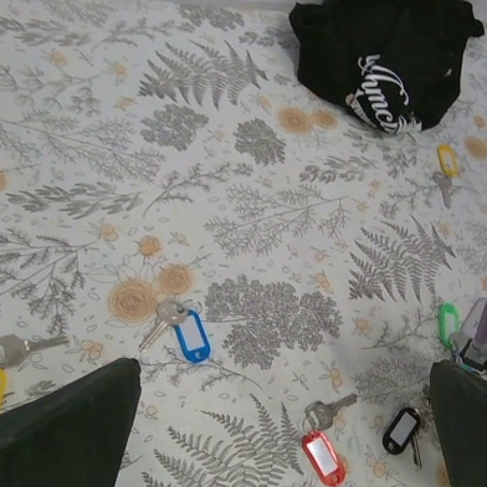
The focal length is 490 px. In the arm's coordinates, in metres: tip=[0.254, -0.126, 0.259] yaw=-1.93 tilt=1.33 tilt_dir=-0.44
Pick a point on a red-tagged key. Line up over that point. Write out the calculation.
Red-tagged key: pixel (324, 456)
Spot straight below the gripper: (177, 462)
Error right in the image: about 0.120 m
Error up in the image: about 0.009 m
Image right, in the arm's axes = (cos(yaw), sin(yaw)) = (cos(-1.93), sin(-1.93)) = (-0.352, -0.936)
Image up, in the arm's axes = (-sin(yaw), cos(yaw)) = (0.936, -0.352)
Move = error right * image right + error up * image up = 0.120 * (-0.352, -0.936) + 0.009 * (0.936, -0.352) = (-0.034, -0.115) m
Goal = tip + move = (0.254, -0.126) + (-0.034, -0.115) = (0.220, -0.241) m
Length of the move = sqrt((-0.034)^2 + (-0.115)^2) = 0.120 m
Lined up before the move (within 0.02 m)? 0.120 >= 0.02, so no
